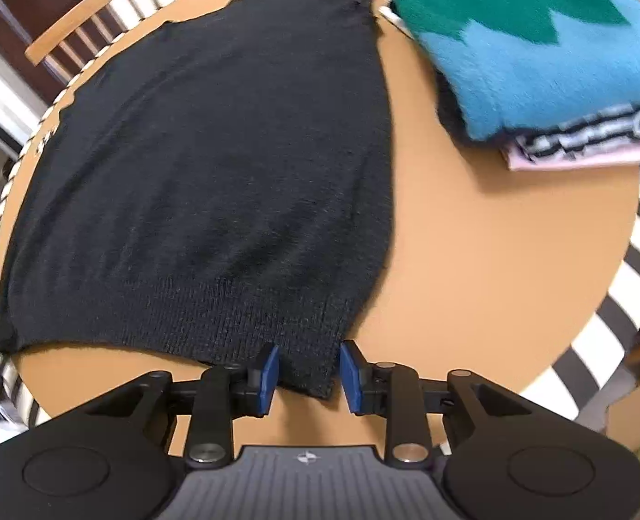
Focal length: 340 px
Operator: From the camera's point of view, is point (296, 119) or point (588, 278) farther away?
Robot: point (296, 119)
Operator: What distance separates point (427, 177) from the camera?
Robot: 8.7 in
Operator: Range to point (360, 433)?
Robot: 6.4 in
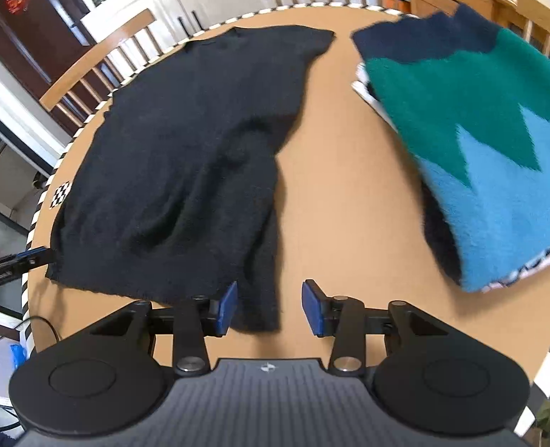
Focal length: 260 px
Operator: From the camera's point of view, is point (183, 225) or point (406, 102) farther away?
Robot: point (183, 225)
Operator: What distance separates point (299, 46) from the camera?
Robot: 12.7 in
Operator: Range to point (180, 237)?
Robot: 8.6 in
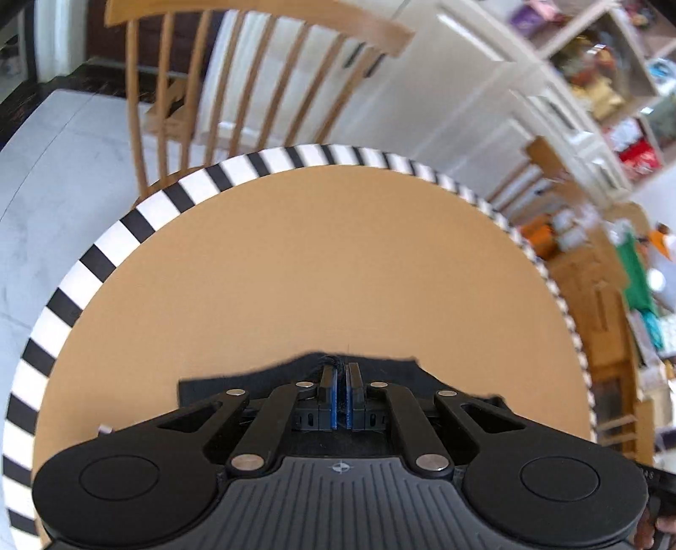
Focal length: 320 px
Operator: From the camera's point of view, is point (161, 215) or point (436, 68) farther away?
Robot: point (436, 68)
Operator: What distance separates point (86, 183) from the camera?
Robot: 33.2 in
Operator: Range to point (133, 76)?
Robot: 11.4 in
